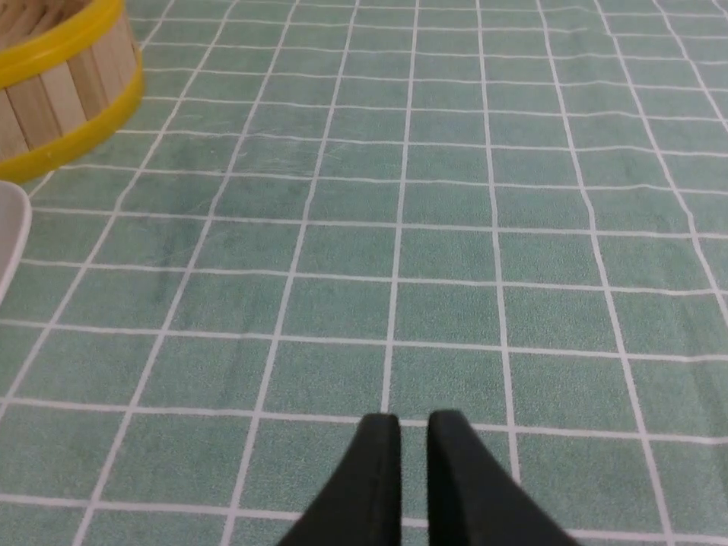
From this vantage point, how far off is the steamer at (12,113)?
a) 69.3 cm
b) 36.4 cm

b

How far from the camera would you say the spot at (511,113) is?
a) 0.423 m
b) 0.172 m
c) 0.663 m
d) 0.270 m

a

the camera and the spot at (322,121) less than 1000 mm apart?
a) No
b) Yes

b

